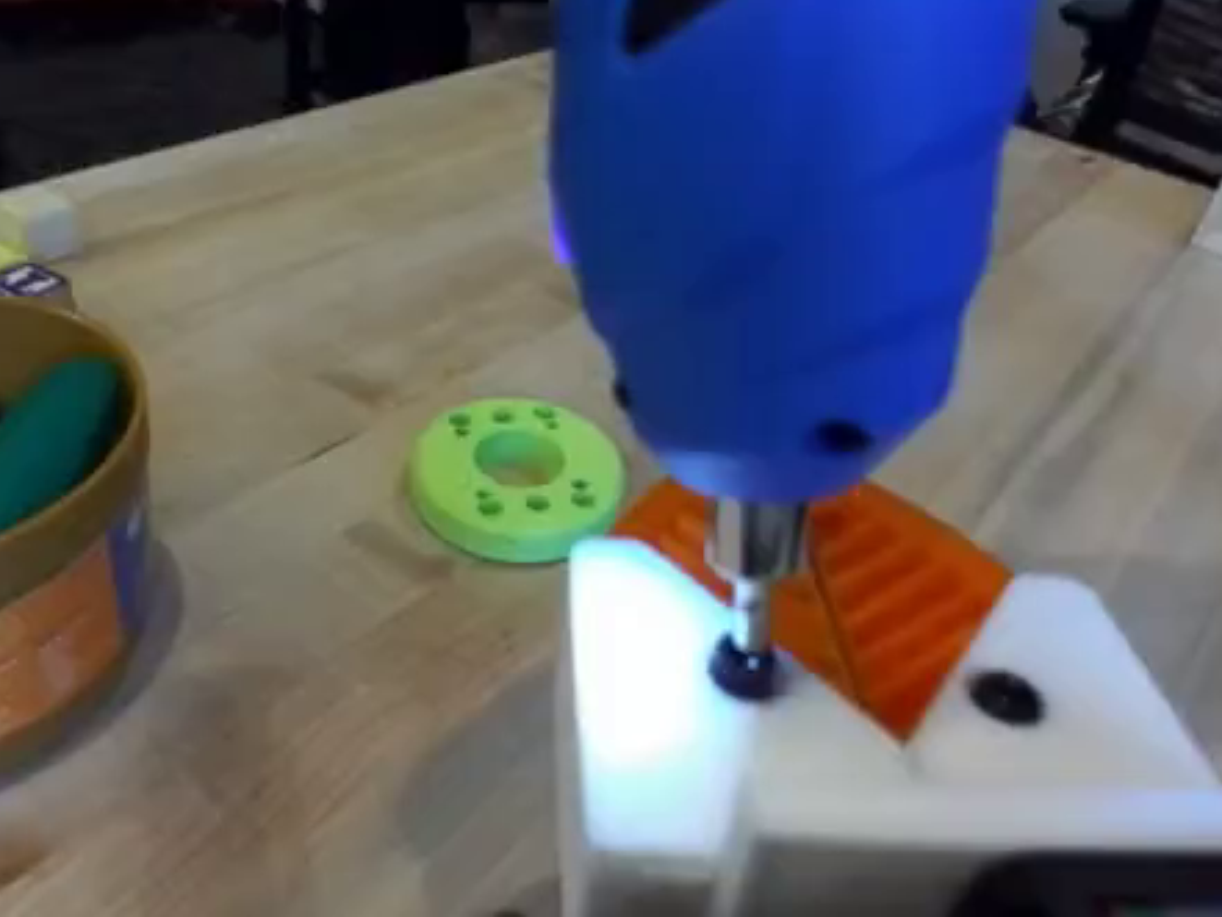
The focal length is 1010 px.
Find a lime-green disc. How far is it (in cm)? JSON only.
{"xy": [516, 469], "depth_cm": 43.2}
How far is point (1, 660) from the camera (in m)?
0.266
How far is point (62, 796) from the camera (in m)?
0.298
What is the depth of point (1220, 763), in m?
0.354
